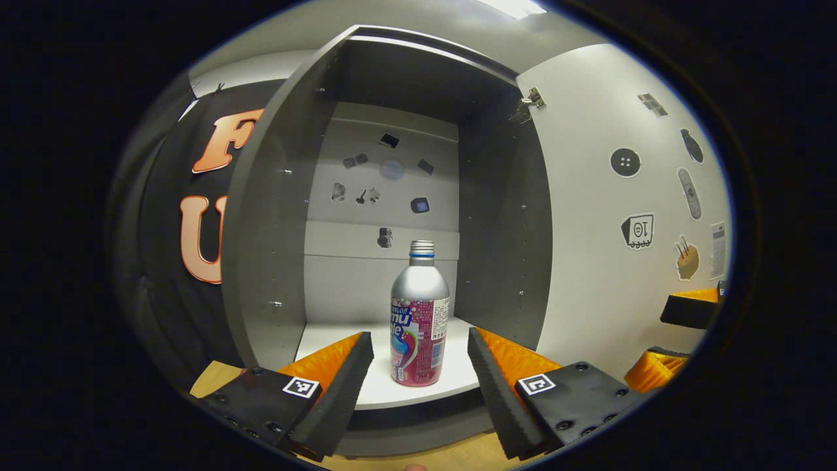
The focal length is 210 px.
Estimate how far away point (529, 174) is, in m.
0.295
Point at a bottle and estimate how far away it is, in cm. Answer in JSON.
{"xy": [419, 314], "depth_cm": 18.3}
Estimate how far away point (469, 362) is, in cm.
24.6
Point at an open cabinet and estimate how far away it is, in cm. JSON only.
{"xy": [274, 216], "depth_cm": 17.9}
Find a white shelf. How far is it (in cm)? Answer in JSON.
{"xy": [451, 386], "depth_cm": 18.7}
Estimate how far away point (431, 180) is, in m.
0.486
